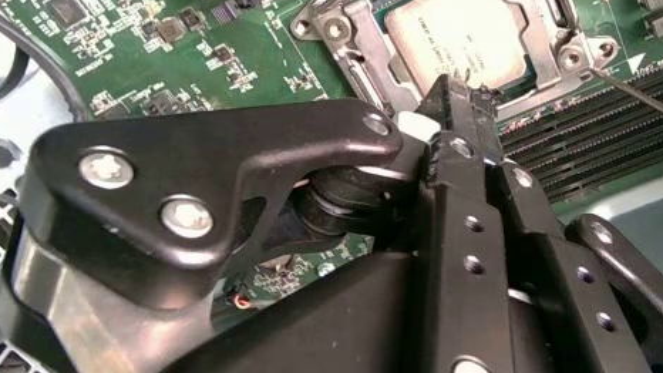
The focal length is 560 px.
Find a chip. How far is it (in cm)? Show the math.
Pixel: (457, 30)
Edges: (407, 67), (518, 12)
Size in pixels = √((518 − 407)² + (67 − 12)²) = 124 px
True size ≈ 4.3 cm
Depth = focal length × true size ÷ size in pixels = 560 × 4.3 ÷ 124 = 19.4 cm
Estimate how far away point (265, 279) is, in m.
0.263
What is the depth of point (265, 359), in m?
0.063
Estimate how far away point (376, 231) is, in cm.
11.7
